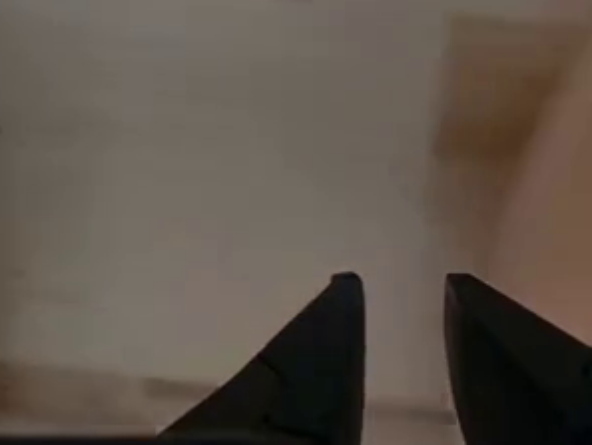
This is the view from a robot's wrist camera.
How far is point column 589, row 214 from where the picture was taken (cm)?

Roughly 13.8 cm.

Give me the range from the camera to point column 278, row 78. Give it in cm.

Roughly 13.4 cm.

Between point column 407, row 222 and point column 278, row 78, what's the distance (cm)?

Roughly 4.2 cm.

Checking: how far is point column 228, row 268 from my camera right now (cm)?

Roughly 15.4 cm.

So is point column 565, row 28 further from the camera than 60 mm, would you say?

Yes.

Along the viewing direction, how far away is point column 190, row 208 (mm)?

Roughly 149 mm.

